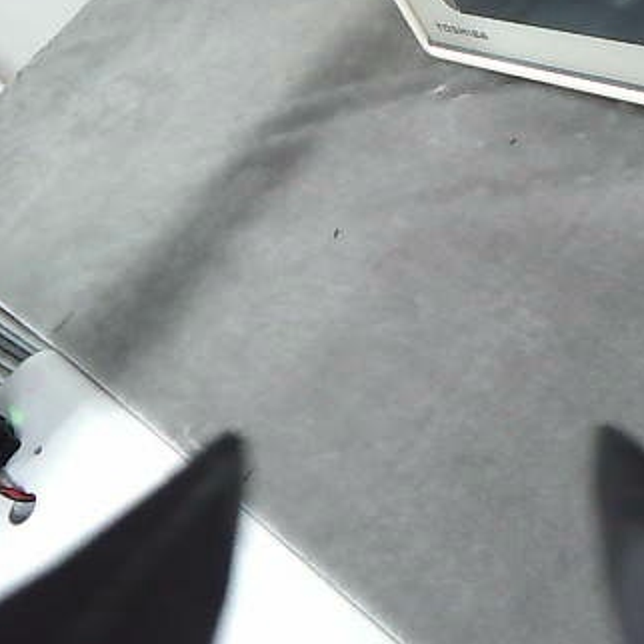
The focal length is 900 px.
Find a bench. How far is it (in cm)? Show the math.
Location: (559, 307)
Edge pixels: (385, 620), (643, 110)
Size in pixels = √((643 − 385)² + (620 − 110)²) = 572 px
True size ≈ 30.1 cm
Depth = focal length × true size / size in pixels = 900 × 30.1 / 572 = 47.4 cm
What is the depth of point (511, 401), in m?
0.441
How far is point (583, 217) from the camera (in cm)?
48.7
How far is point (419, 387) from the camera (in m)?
0.469
